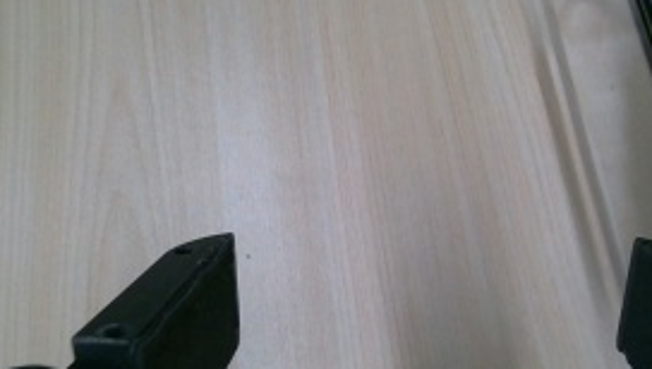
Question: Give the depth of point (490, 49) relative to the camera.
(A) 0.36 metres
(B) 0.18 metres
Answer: B

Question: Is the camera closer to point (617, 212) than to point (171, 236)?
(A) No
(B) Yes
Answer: B

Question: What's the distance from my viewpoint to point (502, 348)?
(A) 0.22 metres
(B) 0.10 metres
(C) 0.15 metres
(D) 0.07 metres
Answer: C

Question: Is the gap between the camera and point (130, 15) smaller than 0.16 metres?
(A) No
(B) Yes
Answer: A

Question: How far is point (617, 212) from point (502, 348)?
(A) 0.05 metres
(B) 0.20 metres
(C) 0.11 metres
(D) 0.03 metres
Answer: A

